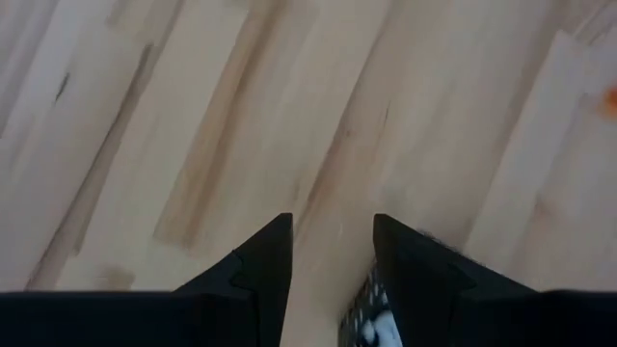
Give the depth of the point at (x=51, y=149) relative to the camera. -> 209 millimeters
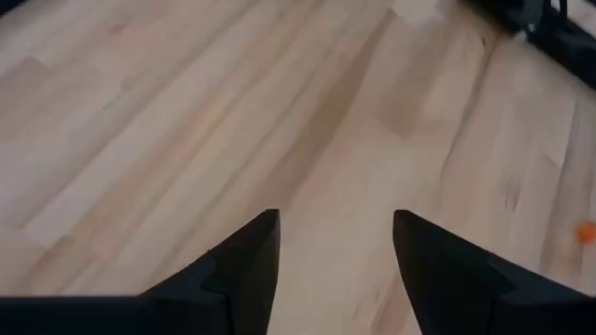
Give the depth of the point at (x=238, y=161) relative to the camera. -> 294 millimeters
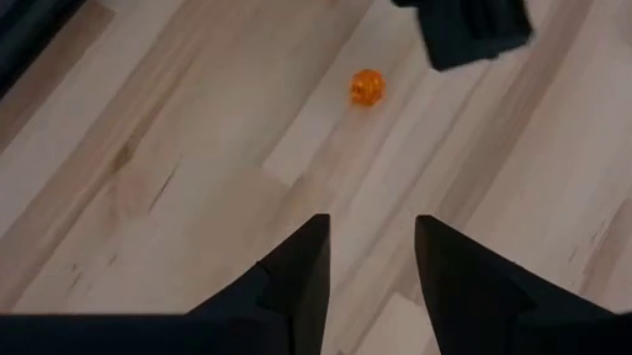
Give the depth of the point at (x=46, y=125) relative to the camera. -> 225 millimeters
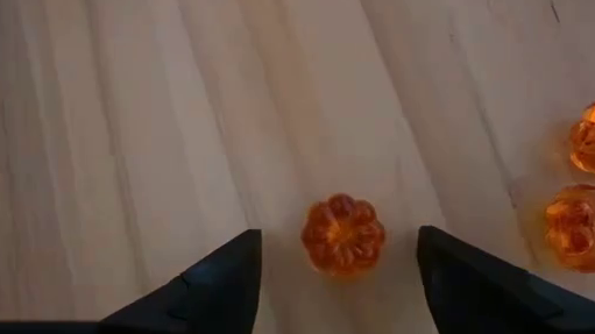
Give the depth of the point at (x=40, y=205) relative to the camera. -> 127 millimeters
